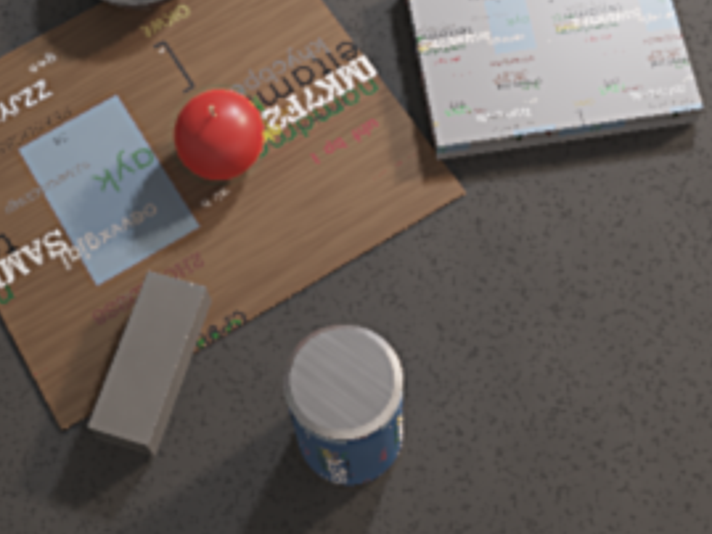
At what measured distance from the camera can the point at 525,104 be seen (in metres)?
0.877

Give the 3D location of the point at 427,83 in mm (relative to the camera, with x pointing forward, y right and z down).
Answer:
(886, 50, -128)

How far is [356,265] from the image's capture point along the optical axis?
2.824 feet

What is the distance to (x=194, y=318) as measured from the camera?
818mm

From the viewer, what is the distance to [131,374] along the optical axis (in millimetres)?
805

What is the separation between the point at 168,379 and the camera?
2.635ft

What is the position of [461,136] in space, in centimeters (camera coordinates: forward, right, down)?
(87.0, 7.2, -9.0)

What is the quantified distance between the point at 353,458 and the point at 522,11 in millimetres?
357

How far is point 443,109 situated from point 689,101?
165mm

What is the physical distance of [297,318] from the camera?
2.781 ft

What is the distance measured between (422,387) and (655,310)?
0.160 m

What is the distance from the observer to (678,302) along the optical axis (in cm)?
84.4

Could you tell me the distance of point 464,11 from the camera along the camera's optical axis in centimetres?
90.7

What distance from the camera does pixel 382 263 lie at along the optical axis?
2.824 ft

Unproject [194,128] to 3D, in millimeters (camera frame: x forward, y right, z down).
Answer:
(840, -108, -93)
